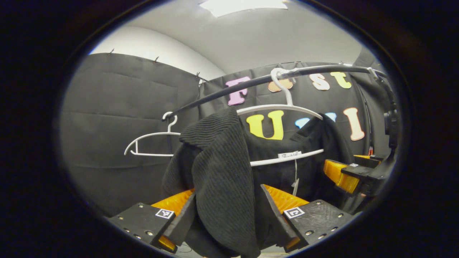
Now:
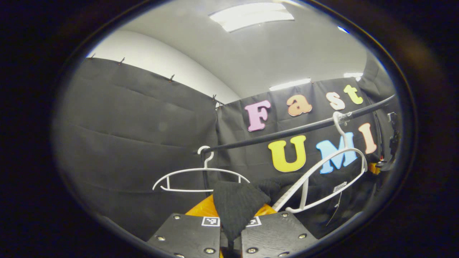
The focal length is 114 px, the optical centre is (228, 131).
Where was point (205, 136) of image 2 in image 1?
[186, 111]
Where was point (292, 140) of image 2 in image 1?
[269, 115]
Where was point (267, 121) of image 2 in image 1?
[246, 96]
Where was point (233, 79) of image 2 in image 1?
[221, 58]
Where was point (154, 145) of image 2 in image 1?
[136, 120]
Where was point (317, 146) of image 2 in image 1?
[296, 123]
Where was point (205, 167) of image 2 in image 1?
[168, 131]
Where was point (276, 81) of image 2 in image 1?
[264, 62]
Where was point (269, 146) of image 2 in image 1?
[247, 119]
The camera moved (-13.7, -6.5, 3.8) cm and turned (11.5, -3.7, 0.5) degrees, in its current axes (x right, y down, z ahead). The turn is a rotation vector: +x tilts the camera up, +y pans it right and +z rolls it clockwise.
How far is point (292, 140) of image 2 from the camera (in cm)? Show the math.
Match in image 1: (269, 115)
Lens distortion: too large to triangulate
Depth by eye ≈ 86.9 cm
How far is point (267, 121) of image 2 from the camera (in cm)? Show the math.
Match in image 1: (246, 96)
Lens distortion: too large to triangulate
Depth by eye ≈ 110.0 cm
